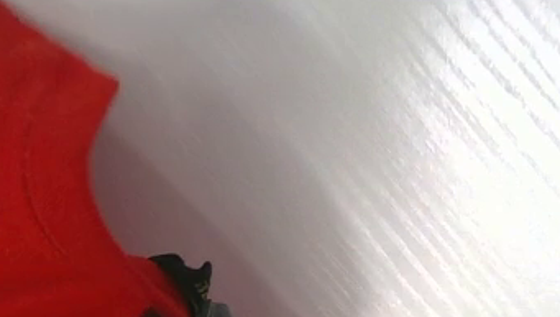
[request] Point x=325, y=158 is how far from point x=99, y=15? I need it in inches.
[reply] 3.0 inches.
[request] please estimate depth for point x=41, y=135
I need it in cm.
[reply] 19.3 centimeters.
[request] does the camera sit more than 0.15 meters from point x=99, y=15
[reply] Yes.
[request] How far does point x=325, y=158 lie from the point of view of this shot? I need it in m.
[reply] 0.199 meters.
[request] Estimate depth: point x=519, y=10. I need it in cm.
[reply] 18.5 centimeters.
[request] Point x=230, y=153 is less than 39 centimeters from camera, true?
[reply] Yes.
